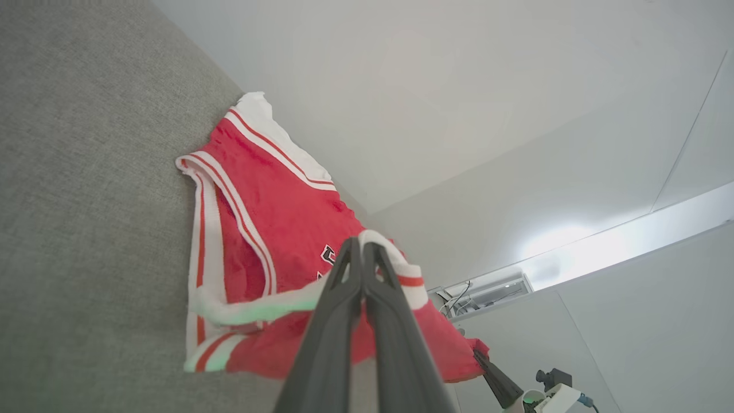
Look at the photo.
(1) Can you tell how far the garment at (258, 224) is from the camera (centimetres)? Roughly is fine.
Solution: The garment at (258, 224) sits about 23 cm away.
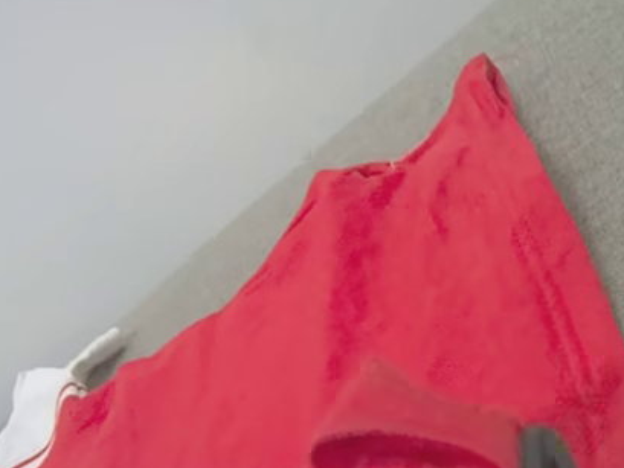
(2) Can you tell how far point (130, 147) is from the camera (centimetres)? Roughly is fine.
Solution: Point (130, 147) sits about 62 cm away.
